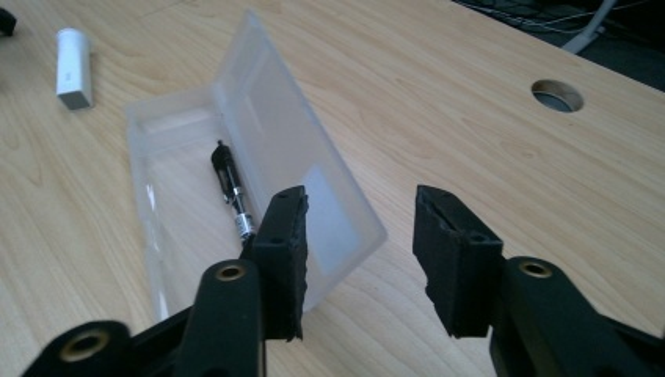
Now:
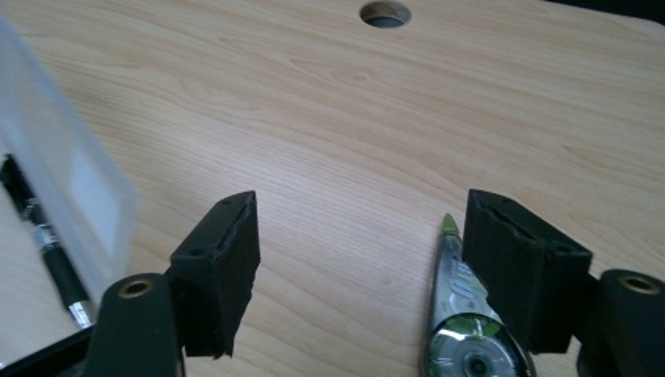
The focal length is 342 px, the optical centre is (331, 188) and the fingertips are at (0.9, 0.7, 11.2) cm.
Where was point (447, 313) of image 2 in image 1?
out of view
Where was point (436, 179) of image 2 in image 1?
[599, 282]
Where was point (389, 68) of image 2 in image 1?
[557, 152]
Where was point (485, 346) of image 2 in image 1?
out of view
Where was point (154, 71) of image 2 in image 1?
[337, 95]
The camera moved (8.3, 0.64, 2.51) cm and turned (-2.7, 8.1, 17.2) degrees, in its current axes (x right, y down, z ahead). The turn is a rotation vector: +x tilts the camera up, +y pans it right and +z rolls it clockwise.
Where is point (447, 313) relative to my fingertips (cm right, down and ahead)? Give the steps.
In image 1: out of view, so can't triangulate
Depth: about 16.4 cm
Right of the camera = (x - centre x) * depth / focal length = (447 - 331) * 16.4 / 342 = 5.6 cm
Down from the camera = (y - centre y) * depth / focal length = (313 - 188) * 16.4 / 342 = 6.0 cm
From the fingertips = (right, down, depth) - fingertips = (5.6, 6.0, 16.4) - (0.9, 0.7, 11.2) = (4.7, 5.3, 5.2) cm
Is that point where the fingertips would close? no
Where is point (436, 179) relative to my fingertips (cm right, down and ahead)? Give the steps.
In image 1: (599, 282)
Lens distortion: small
Corrected for the turn = (599, 282) rotated by (2.7, -8.1, -17.2) degrees = (539, 189)
Disparity in x = 539 - 436 = 103 px
Pixels from centre = 539 - 331 = 208 px
Depth = (focal length * move right - pixels from centre * move ahead) / disparity = (342 * 8.3 - 208 * 2.51) / 103 = (2838.6 - 522.08) / 103 = 2316.52 / 103 = 22.5 cm
Right of the camera = (x - centre x) * depth / focal length = (436 - 331) * 22.5 / 342 = 6.9 cm
Down from the camera = (y - centre y) * depth / focal length = (179 - 188) * 22.5 / 342 = -0.6 cm
From the fingertips = (right, down, depth) - fingertips = (6.9, -0.6, 22.5) - (0.9, 0.7, 11.2) = (6.0, -1.3, 11.3) cm
Is that point where the fingertips would close? no
